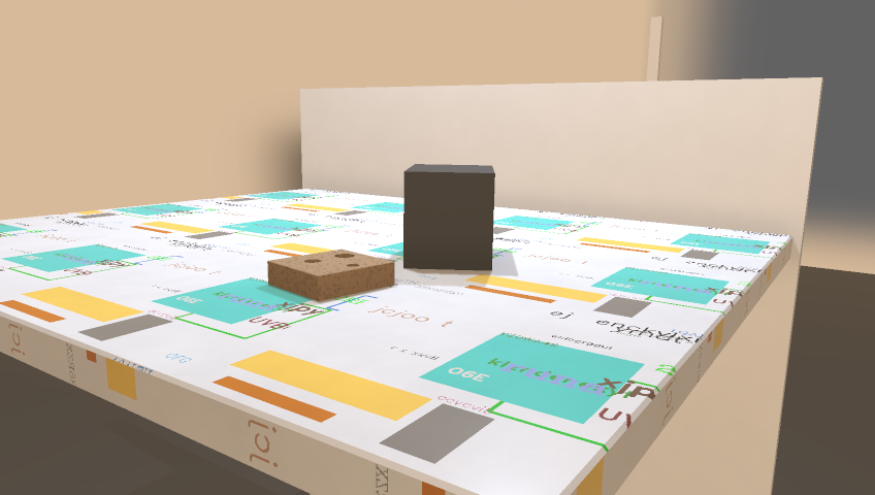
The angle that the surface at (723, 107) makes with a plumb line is 0 degrees.
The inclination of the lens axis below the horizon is 11 degrees.
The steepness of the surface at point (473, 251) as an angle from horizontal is 90 degrees.
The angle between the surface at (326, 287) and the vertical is 0 degrees.
